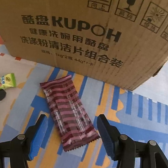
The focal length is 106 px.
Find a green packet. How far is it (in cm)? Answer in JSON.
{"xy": [4, 82], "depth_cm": 13.8}
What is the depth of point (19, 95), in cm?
14.4
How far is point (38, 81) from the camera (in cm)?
15.6
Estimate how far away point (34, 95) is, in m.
0.145
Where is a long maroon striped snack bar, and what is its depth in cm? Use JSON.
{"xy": [69, 113], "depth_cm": 12.7}
